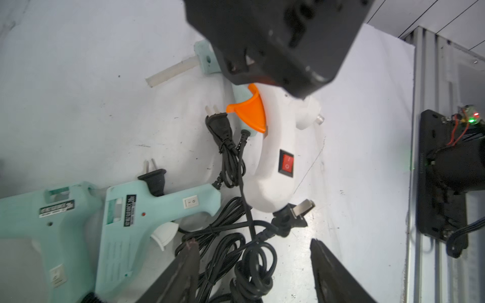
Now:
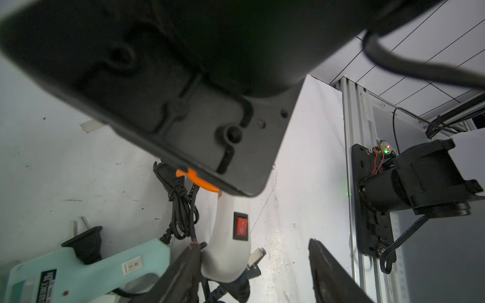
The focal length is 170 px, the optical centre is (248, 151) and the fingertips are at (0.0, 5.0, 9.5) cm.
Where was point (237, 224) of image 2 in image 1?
[282, 160]
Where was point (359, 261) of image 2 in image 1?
[417, 241]
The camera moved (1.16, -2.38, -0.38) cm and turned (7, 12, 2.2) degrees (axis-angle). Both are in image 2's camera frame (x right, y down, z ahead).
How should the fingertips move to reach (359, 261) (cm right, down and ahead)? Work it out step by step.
Same point in image 1: (417, 241)
Lens distortion: small, but non-square pixels can throw off triangulation
Estimated depth ≈ 26.8 cm
Right of the camera ≈ 17.5 cm
Down from the camera ≈ 16.3 cm
Offset = (right, down, depth) - fingertips = (17.5, 16.3, 26.8) - (0.0, 5.0, 9.5) = (17.5, 11.3, 17.3) cm
Would the fingertips close on that exact spot? no
